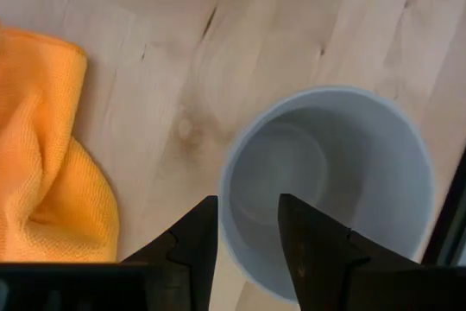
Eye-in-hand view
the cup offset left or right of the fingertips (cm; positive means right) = 6.7
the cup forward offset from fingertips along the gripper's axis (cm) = 8.1
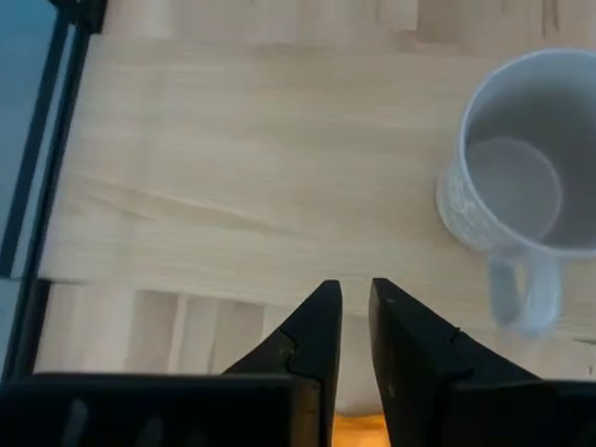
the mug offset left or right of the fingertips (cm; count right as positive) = 14.8
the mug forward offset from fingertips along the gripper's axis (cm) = 16.0
